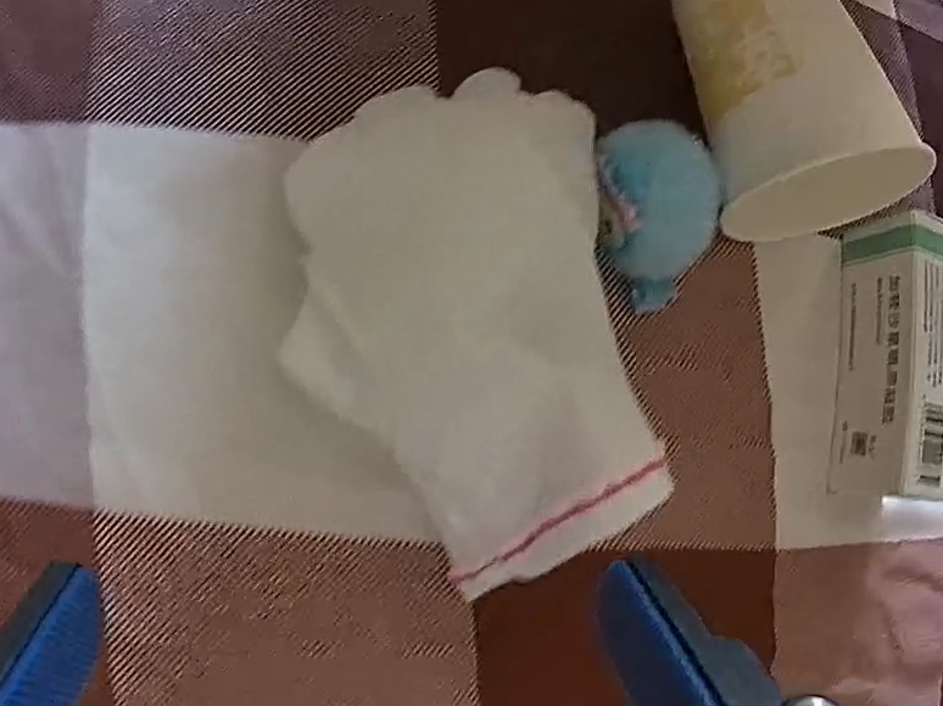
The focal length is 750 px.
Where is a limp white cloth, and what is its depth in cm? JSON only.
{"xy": [450, 325], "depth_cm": 17.2}
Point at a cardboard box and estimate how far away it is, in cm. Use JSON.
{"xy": [904, 287], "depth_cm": 18.7}
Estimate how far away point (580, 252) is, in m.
0.171
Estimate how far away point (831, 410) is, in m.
0.212
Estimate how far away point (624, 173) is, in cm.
18.4
